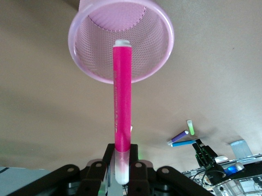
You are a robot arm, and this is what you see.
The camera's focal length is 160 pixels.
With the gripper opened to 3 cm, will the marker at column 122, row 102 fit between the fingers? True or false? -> true
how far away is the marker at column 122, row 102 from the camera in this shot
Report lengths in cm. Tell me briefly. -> The camera sees the marker at column 122, row 102 at a depth of 13.2 cm.
